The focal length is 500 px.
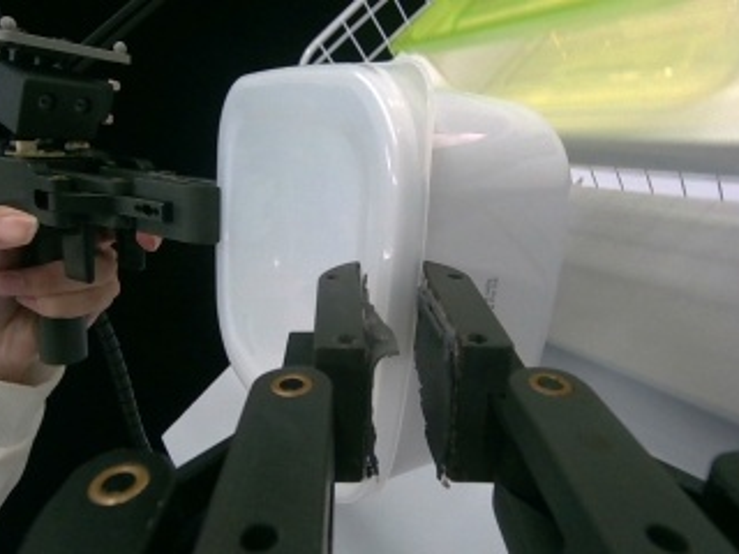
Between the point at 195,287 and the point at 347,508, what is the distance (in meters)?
1.030

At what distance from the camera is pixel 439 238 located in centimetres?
12.4

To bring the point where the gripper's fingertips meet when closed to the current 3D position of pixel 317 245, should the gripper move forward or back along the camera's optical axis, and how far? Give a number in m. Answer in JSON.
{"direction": "forward", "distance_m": 0.042}

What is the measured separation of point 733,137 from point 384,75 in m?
0.121

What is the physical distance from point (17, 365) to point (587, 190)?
45.4 centimetres

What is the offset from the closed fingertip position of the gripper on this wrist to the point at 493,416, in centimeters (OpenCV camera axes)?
(1.4, 1.4, -3.8)

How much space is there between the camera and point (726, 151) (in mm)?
164

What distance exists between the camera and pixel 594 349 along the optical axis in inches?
14.01

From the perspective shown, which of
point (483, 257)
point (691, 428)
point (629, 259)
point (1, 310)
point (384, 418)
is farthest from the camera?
point (629, 259)

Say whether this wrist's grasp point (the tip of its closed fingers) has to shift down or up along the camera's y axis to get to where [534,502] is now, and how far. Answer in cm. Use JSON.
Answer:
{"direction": "down", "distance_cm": 2.3}

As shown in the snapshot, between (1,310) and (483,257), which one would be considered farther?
(1,310)

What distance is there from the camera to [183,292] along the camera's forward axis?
50.83 inches

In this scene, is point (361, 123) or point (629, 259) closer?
point (361, 123)

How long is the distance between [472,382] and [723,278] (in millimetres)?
339

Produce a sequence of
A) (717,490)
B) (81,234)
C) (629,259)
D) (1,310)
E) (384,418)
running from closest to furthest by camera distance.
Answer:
(717,490)
(384,418)
(81,234)
(1,310)
(629,259)

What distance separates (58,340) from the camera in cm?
25.1

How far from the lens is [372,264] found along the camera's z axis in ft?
0.350

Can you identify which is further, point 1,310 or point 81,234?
point 1,310

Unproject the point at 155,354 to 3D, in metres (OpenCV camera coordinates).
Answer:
(-0.565, 0.205, 1.303)

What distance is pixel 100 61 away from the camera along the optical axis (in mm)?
233

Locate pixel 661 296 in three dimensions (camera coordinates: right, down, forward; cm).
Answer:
(20.0, 1.4, 35.2)

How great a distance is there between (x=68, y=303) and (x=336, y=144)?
18.6 cm

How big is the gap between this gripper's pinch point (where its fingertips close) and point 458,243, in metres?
0.030

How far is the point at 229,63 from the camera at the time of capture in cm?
115.1

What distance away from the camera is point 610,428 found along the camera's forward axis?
62 mm

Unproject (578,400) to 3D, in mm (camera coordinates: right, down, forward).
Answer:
(27, 16, 67)

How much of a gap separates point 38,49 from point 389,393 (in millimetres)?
217
